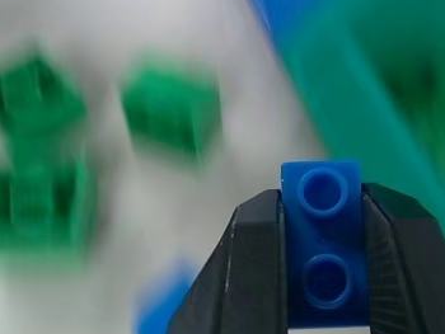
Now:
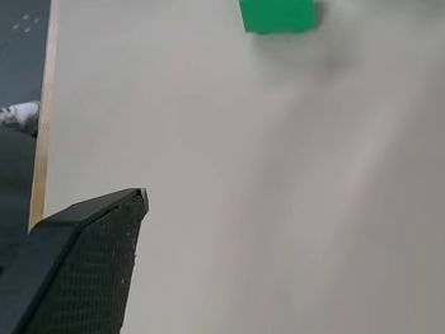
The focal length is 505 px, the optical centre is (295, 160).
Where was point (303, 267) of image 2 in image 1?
out of view
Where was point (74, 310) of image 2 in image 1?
on the gripper
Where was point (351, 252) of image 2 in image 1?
out of view
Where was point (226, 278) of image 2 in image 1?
out of view
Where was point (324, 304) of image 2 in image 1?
out of view
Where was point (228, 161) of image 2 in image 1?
out of view
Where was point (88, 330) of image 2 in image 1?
on the gripper
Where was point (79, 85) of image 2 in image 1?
out of view
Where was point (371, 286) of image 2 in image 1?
out of view
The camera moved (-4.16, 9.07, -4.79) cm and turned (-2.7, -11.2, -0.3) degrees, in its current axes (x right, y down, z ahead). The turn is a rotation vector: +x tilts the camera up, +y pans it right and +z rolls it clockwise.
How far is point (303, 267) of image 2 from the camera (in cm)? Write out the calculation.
Same point in image 1: out of view, so can't triangulate
Depth by eye ≈ 17.9 cm
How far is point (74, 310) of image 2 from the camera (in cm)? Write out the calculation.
Same point in image 1: it moves with the camera, so can't triangulate
Depth by eye ≈ 6.9 cm
